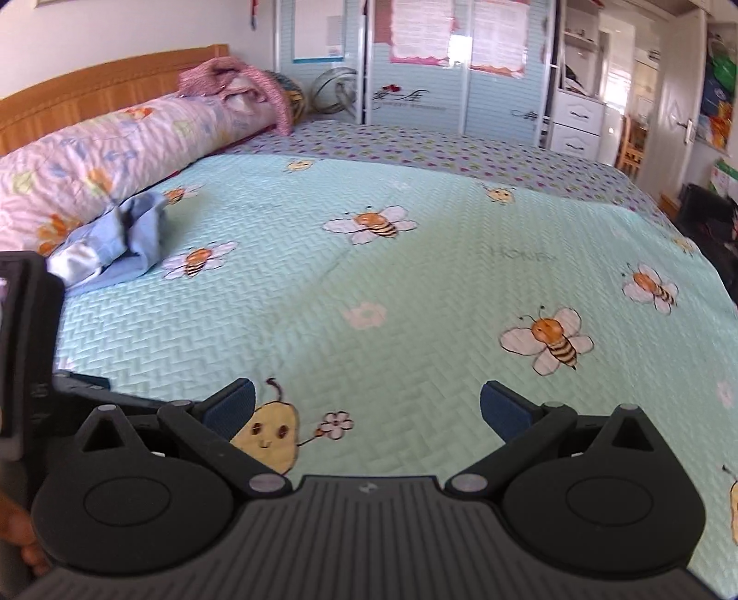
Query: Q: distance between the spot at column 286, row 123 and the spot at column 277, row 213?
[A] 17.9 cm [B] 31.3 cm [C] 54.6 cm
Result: [C] 54.6 cm
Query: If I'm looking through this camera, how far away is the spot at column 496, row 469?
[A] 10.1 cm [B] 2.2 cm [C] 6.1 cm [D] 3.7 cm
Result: [C] 6.1 cm
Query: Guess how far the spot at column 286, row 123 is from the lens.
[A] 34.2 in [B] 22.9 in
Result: [A] 34.2 in
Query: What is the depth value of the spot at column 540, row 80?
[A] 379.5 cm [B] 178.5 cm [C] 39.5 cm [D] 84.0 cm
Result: [B] 178.5 cm
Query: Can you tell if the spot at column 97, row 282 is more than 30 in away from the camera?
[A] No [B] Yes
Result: [A] No
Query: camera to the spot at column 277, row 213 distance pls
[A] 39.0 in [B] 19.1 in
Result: [B] 19.1 in
